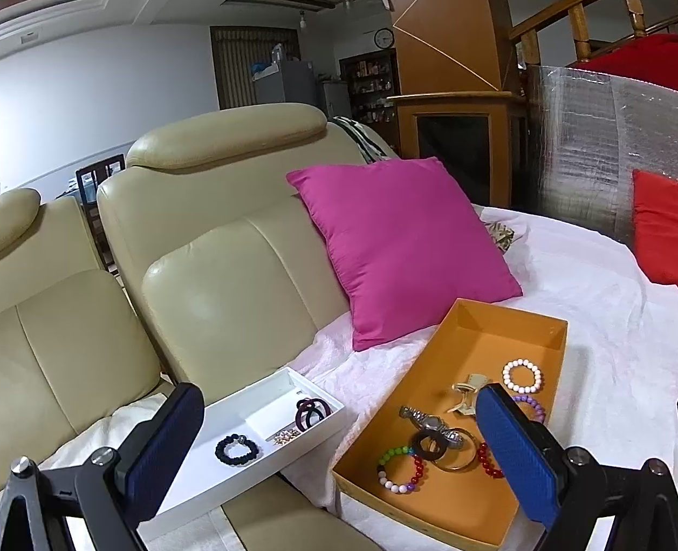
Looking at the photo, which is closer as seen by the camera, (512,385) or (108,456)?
(108,456)

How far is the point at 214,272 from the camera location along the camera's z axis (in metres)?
0.535

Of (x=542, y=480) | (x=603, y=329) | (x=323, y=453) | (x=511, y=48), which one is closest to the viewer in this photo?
(x=542, y=480)

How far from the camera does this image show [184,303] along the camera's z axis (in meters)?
0.508

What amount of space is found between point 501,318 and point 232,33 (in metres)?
4.893

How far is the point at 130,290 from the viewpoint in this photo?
1.878ft

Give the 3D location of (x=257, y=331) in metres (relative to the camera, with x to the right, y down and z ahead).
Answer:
(-0.136, 0.092, 0.537)

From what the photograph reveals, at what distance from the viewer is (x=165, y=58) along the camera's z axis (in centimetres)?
296.5

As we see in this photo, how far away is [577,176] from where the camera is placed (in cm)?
93.3

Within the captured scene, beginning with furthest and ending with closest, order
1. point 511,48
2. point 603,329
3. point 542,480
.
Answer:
point 511,48 → point 603,329 → point 542,480

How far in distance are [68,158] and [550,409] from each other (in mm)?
4049

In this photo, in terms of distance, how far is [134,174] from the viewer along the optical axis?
561mm

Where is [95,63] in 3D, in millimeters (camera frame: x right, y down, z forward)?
(-2679, -2404, 2345)

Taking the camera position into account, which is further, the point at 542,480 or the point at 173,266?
the point at 173,266

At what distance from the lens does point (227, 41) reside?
11.478 ft

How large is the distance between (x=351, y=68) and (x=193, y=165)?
5274mm

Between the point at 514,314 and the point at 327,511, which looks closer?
the point at 327,511

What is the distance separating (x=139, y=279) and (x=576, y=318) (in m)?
0.835

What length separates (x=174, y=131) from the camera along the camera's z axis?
1.874 feet

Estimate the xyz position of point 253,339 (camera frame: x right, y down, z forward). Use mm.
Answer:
(-143, 105, 532)

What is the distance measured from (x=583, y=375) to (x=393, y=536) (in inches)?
14.29

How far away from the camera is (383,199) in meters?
0.591

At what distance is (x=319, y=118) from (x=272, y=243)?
0.435m
